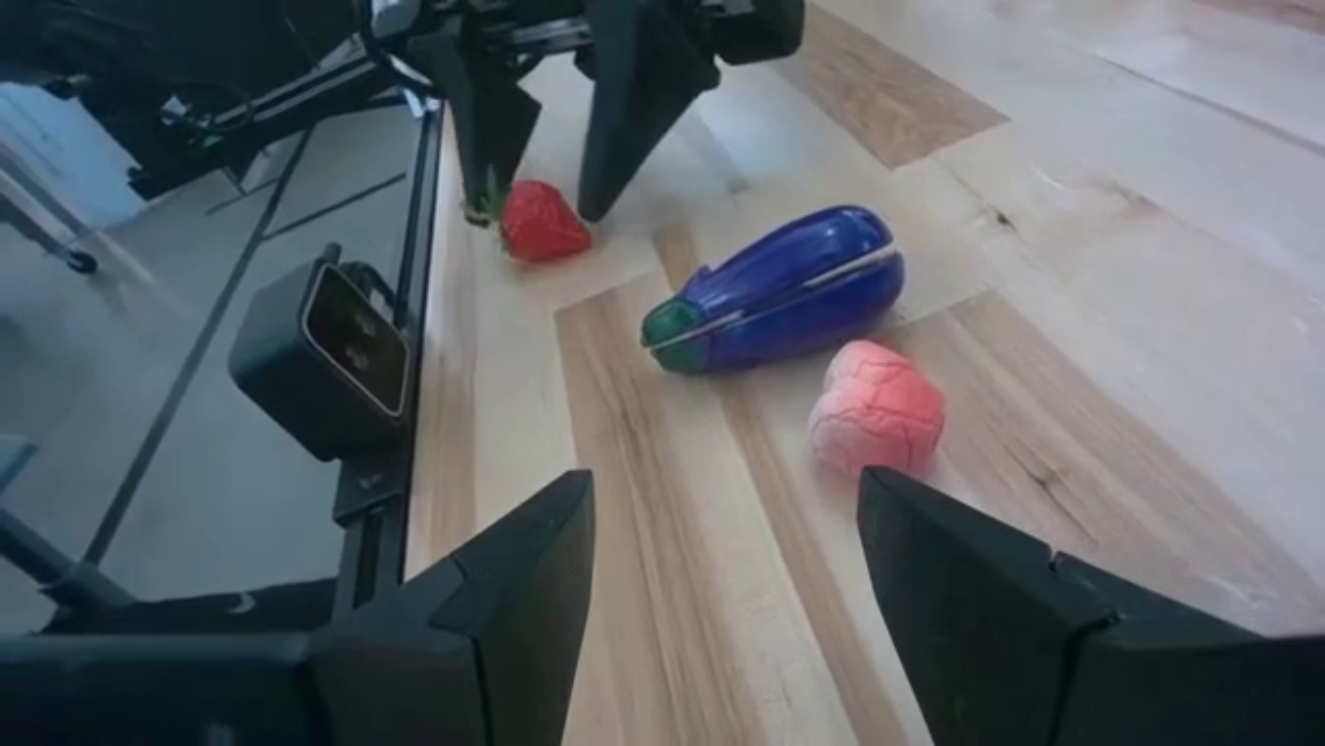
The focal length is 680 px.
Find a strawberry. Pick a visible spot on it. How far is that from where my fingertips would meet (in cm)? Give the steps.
Where the fingertips would meet: at (731, 491), depth ≈ 10.9 cm
Strawberry: at (545, 235), depth ≈ 26.0 cm
Forward = object depth - fingertip depth = 26.0 - 10.9 = 15.1 cm
Right of the fingertips ≈ -5.7 cm
Down from the fingertips ≈ -7.3 cm
Distance = √(forward² + right² + down²) = √(15.1² + (-5.7)² + (-7.3)²) = 17.7 cm
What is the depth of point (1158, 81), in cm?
22.3
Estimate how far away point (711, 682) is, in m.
0.136
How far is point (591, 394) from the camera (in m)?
0.208
